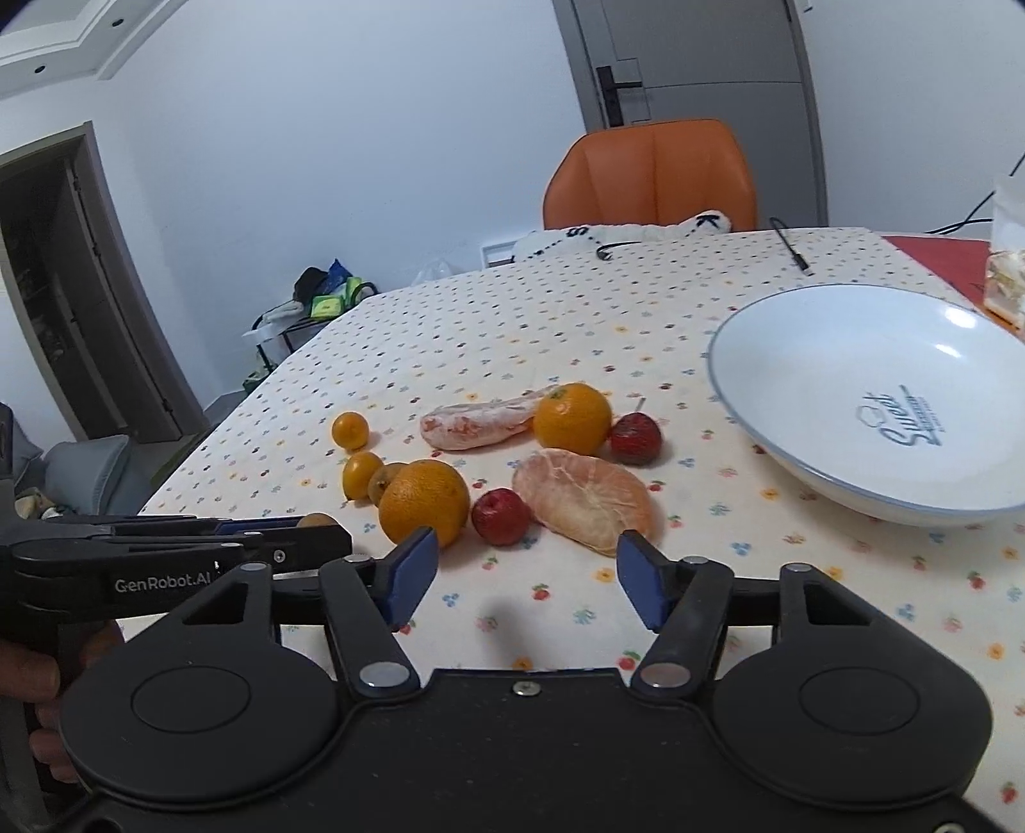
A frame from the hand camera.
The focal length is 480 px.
**Quick check: width of the small red apple-like fruit seen at (500,516) in inches? A rough figure will do. Write numbers in words.**
One inch

**need distance the white dish seen at (888,397) to the small red apple-like fruit seen at (500,516)
I need it in inches. A rough figure will do. Write numbers in words.**
Nine inches

